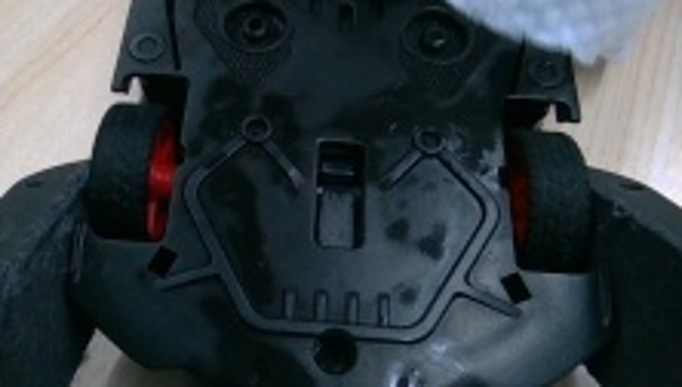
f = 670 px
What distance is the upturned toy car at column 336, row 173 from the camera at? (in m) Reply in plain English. In camera coordinates, the upturned toy car at column 336, row 173 has a depth of 0.083m.
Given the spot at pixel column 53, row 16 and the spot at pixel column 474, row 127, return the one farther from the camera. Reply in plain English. Checking the spot at pixel column 53, row 16 against the spot at pixel column 474, row 127, the farther from the camera turns out to be the spot at pixel column 53, row 16.
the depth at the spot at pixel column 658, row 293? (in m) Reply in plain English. Measured from the camera, the spot at pixel column 658, row 293 is 0.076m away.
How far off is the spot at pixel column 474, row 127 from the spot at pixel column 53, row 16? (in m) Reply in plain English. Straight-line distance, the spot at pixel column 53, row 16 to the spot at pixel column 474, row 127: 0.109m.
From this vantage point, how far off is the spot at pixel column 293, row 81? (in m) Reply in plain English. From the lens, the spot at pixel column 293, row 81 is about 0.086m away.
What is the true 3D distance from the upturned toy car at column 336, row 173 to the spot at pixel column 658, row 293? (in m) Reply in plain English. The real-world distance between the upturned toy car at column 336, row 173 and the spot at pixel column 658, row 293 is approximately 0.037m.
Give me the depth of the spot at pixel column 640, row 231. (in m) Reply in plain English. The picture puts the spot at pixel column 640, row 231 at a depth of 0.078m.
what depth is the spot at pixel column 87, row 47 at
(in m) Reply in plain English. The depth of the spot at pixel column 87, row 47 is 0.143m.
